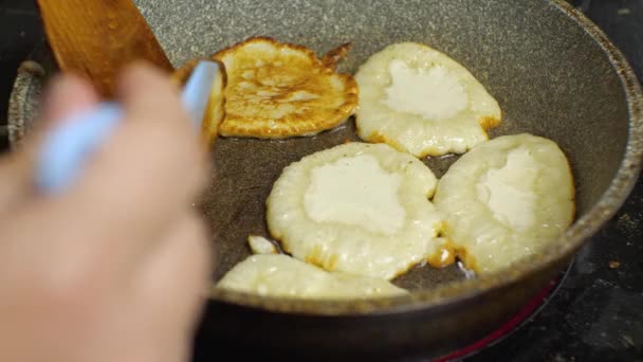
Relative to the camera, the golden brown pancake sits at a depth of 59.4 cm.
The golden brown pancake is approximately 7.5 cm in width.
